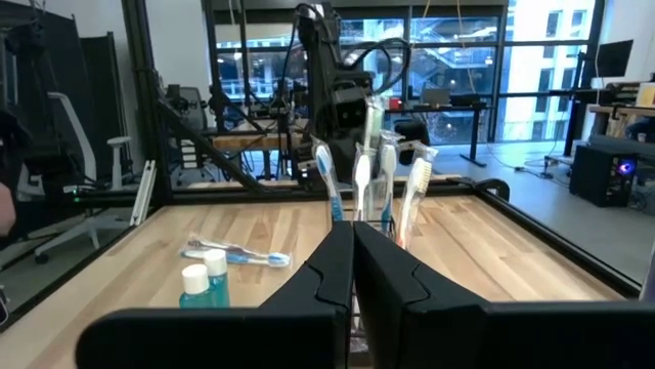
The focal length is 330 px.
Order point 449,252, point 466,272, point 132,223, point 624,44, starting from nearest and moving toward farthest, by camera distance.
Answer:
point 466,272, point 449,252, point 132,223, point 624,44

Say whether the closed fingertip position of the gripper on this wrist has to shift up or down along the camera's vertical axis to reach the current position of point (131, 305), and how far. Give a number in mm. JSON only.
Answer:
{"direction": "down", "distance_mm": 132}

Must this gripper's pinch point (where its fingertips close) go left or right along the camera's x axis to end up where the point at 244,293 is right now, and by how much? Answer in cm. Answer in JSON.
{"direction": "left", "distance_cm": 11.4}

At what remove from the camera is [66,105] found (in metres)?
2.02

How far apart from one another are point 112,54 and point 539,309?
399.5cm

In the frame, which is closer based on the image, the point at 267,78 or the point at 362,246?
the point at 362,246

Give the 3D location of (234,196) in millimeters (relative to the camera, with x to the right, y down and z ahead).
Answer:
(-206, 31, 758)

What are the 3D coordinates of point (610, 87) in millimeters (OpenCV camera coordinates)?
(2750, -912, 3190)

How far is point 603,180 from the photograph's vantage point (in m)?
2.70

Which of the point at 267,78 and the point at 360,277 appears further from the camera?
the point at 267,78

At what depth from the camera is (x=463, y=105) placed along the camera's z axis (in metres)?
3.95

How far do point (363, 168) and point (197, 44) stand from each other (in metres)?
3.69

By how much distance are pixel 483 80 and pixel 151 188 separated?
4514 mm

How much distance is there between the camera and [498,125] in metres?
4.44

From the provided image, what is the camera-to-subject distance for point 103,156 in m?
2.39

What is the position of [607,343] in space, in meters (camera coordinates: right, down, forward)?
(0.030, 0.017, 0.036)

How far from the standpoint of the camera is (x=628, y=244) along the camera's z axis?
2.11 meters

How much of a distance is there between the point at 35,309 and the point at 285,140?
4.384 feet

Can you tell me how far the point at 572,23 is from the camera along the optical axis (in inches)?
160.81

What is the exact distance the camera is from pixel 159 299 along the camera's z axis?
0.41 m

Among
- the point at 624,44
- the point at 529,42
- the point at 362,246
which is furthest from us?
the point at 529,42

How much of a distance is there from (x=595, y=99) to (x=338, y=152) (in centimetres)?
409.1

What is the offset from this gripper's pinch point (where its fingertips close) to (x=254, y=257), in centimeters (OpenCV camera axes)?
(-11.8, 9.5, 39.5)

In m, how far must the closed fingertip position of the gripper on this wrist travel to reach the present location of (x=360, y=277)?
0.02

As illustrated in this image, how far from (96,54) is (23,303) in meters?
3.50

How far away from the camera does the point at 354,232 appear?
0.315ft

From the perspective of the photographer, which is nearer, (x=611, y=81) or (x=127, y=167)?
(x=127, y=167)
